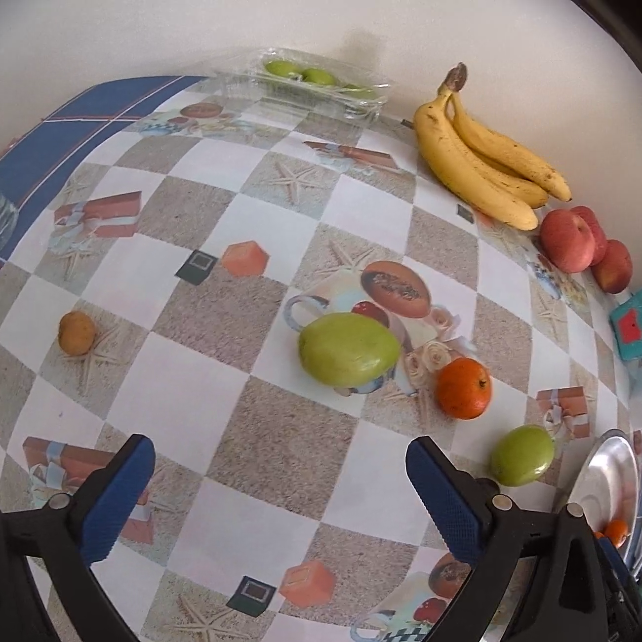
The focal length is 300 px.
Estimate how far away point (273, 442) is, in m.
0.157
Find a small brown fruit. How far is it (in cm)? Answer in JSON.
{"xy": [76, 333], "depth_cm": 14.8}
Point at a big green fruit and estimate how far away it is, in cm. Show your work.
Position in the image: (347, 348)
Edges: (331, 387), (363, 315)
Size in pixels = √((363 - 331)² + (387 - 315)²) = 79 px
True size ≈ 4.0 cm
Distance = focal length · true size / size in pixels = 300 · 4.0 / 79 = 15.2 cm
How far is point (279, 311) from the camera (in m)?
0.182
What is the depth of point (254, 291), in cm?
18.6
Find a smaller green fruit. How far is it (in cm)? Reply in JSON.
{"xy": [521, 454], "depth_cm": 12.9}
